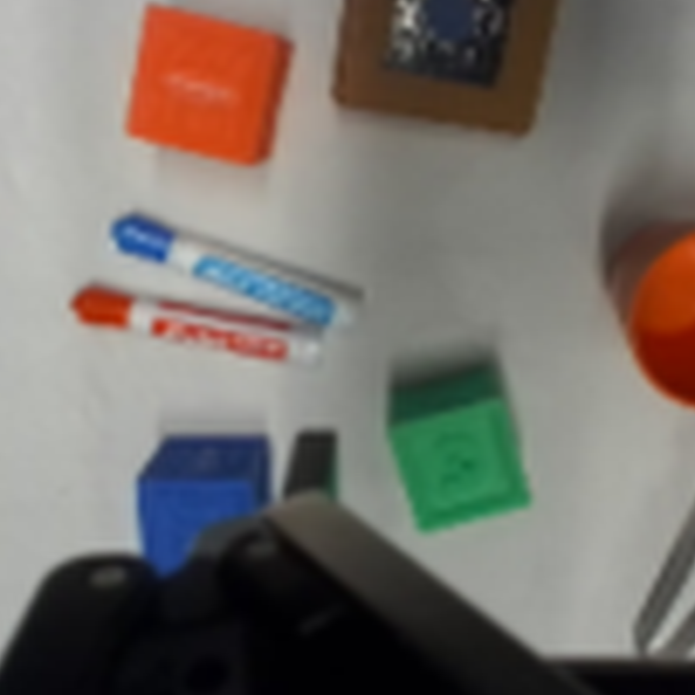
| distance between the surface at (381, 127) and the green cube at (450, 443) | 16 centimeters |
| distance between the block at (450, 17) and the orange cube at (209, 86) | 11 centimeters |
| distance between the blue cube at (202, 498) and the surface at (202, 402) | 6 centimeters |
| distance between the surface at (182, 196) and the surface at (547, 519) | 26 centimeters |
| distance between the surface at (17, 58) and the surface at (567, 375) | 31 centimeters |
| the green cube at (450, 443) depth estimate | 40 centimeters |
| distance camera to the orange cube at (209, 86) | 35 centimeters |
